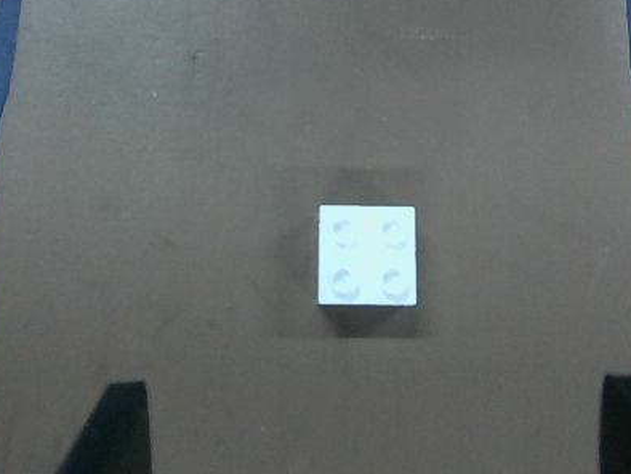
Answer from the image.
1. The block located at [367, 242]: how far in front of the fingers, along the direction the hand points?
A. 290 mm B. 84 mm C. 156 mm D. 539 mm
B. 84 mm
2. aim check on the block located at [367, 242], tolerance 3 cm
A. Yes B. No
A. Yes
